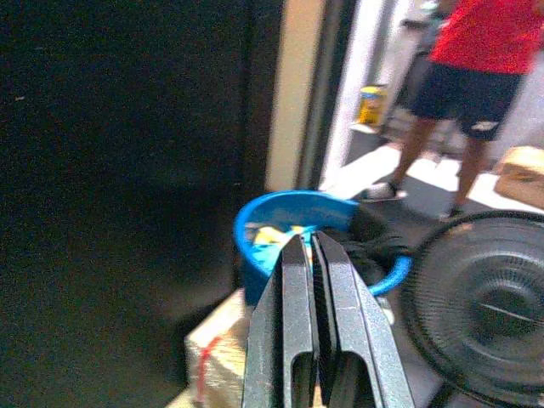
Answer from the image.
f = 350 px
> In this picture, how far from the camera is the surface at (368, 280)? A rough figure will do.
593 mm
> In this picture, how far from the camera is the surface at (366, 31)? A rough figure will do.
1374 mm
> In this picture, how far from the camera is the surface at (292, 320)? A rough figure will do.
73 mm
